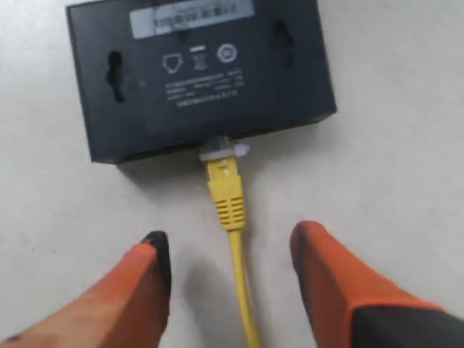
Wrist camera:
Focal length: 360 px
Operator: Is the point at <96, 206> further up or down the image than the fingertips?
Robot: In the image, the point at <96, 206> appears further up.
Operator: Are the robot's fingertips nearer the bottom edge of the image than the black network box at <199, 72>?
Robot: Yes.
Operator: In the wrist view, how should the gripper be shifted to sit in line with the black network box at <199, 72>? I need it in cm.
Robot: Translate 1.1 cm to the left and 6.0 cm up.
